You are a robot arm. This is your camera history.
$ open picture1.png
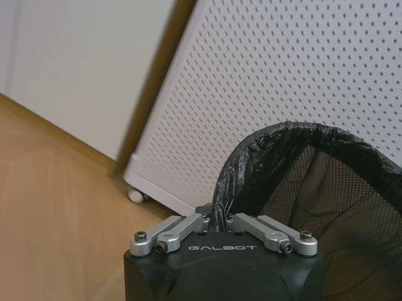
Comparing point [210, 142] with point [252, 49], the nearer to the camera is point [252, 49].
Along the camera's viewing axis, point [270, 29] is 514 millimeters out.
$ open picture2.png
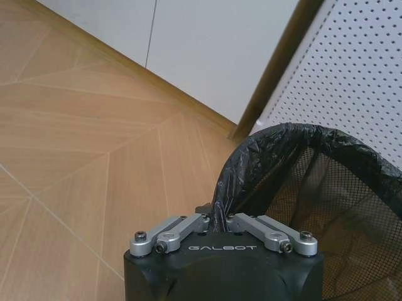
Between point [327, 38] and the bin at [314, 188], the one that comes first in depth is the bin at [314, 188].
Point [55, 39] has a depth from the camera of 956 millimeters.
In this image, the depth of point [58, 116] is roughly 678 millimeters.
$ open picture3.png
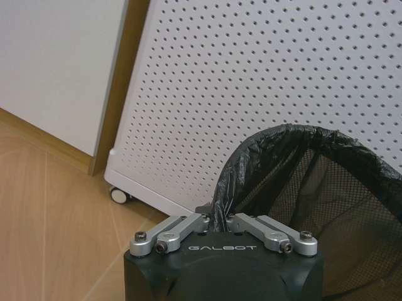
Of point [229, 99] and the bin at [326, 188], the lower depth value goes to the bin at [326, 188].
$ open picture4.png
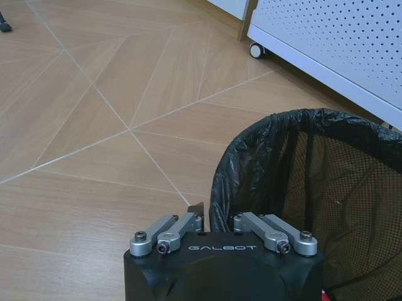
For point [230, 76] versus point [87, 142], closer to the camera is point [87, 142].
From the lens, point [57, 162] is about 483 millimeters away.
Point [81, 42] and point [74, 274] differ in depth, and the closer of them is point [74, 274].
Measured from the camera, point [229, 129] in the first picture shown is 603 millimeters away.
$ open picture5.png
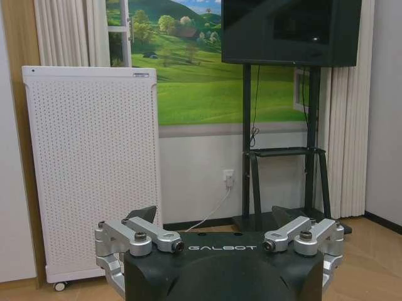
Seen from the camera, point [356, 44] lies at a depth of 1627 millimeters.
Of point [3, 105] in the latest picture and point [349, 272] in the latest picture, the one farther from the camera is point [349, 272] in the latest picture.
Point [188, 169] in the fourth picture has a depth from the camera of 504 millimeters.
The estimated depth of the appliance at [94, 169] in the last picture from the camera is 1135 millimeters.
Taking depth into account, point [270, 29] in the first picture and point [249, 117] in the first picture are 190 millimeters apart.
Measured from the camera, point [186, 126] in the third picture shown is 491 millimeters away.
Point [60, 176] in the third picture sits 637 millimeters from the camera.
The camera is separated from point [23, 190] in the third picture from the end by 559 millimeters.
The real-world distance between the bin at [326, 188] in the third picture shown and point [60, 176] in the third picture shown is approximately 623 millimeters.
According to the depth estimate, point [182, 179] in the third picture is 541 millimeters from the camera.
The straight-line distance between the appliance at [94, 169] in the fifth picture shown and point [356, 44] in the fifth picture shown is 1786 millimeters.
